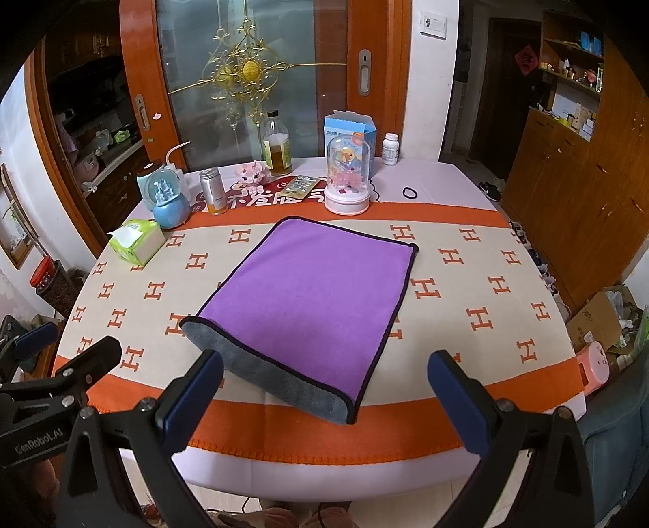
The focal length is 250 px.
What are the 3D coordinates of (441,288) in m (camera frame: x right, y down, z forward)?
(0.210, 0.017, 0.414)

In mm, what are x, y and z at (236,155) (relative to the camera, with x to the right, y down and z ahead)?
(-334, -466, 810)

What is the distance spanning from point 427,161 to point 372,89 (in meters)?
0.33

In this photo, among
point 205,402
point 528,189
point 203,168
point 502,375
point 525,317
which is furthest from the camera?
point 528,189

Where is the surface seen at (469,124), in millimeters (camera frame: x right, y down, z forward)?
(1936, -2070, 2438)

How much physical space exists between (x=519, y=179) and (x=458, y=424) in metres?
2.43

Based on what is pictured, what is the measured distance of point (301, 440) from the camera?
10.47 inches

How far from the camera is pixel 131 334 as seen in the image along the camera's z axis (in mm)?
353

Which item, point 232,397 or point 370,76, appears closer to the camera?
point 232,397

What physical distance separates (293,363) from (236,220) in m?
0.38

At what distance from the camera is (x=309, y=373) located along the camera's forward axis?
322mm

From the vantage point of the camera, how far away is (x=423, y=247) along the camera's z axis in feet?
1.57

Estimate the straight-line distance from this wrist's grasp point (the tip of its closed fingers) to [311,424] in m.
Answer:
0.21

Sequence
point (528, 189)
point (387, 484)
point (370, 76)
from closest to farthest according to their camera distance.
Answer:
point (387, 484), point (370, 76), point (528, 189)

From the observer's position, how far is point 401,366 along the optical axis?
32.8 cm

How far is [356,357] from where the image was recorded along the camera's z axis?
0.34 meters

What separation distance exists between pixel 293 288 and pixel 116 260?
0.51 metres

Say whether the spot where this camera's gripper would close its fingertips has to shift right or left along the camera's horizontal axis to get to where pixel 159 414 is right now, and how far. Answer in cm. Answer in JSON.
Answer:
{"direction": "left", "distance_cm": 5.9}

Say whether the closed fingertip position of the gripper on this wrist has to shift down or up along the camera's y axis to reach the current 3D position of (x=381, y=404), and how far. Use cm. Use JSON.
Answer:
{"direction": "down", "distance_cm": 12.9}

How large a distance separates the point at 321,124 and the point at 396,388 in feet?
2.69

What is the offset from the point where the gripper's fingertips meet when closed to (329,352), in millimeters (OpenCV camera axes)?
(5, 67, 213)

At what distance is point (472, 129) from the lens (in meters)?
2.48

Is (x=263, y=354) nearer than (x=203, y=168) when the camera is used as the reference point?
Yes

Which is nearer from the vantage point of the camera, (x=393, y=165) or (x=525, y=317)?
(x=525, y=317)

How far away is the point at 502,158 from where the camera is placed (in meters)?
2.15

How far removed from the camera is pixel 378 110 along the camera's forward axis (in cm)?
66.3

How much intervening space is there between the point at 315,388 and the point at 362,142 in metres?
0.45
